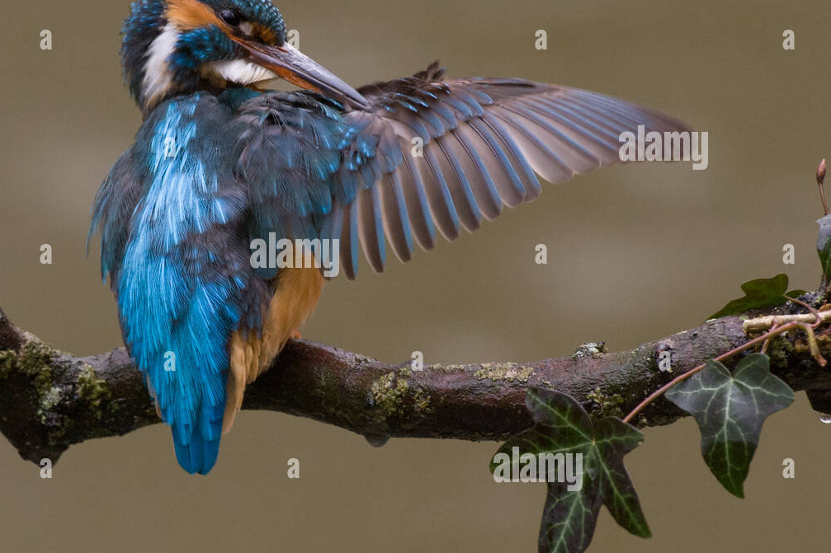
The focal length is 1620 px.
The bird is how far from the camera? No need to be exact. 0.37m
